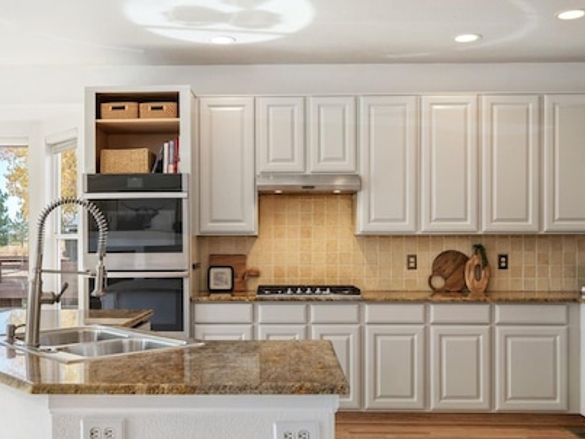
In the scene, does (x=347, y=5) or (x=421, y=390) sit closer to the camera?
(x=347, y=5)

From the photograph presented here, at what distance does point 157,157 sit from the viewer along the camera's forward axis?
4452 mm

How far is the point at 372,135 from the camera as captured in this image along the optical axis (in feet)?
15.1

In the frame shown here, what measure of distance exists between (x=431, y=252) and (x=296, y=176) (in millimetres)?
1258

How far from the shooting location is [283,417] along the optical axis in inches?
69.5

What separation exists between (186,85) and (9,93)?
1398mm

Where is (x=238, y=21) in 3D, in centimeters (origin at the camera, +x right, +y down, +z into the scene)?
(-33, -120, 386)

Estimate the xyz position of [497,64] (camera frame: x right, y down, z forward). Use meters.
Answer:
(1.53, -1.16, 4.89)

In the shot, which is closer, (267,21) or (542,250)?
(267,21)

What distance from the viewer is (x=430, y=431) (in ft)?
13.8

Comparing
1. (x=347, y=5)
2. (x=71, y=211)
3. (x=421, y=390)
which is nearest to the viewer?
(x=347, y=5)

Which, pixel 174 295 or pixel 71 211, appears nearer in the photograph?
pixel 174 295

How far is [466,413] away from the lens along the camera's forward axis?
4395mm

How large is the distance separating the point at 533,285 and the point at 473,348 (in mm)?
912

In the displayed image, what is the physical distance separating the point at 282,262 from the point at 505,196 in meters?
1.70

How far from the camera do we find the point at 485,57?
4742 millimetres

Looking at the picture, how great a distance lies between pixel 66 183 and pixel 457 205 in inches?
125

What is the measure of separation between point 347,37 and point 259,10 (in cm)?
75

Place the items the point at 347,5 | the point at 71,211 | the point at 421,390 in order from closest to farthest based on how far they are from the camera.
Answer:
the point at 347,5
the point at 421,390
the point at 71,211

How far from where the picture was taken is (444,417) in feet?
14.4

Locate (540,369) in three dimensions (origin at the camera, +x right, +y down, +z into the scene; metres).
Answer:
(1.69, 1.03, 4.36)

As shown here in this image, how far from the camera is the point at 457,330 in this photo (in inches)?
171

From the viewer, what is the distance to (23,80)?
4751 millimetres
